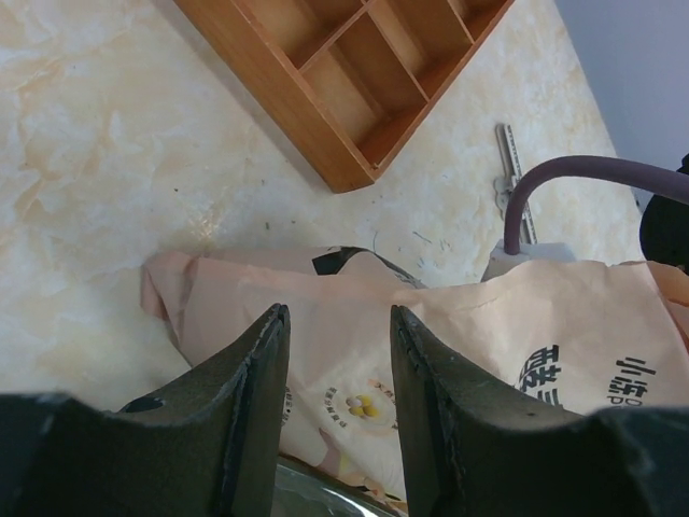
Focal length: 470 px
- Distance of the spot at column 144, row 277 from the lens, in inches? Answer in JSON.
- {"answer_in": 11.0}
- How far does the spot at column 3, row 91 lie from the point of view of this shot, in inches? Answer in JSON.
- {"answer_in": 9.5}
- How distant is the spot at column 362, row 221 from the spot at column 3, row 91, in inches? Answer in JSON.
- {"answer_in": 9.6}
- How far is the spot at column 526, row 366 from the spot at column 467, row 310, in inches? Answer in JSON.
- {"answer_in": 1.4}
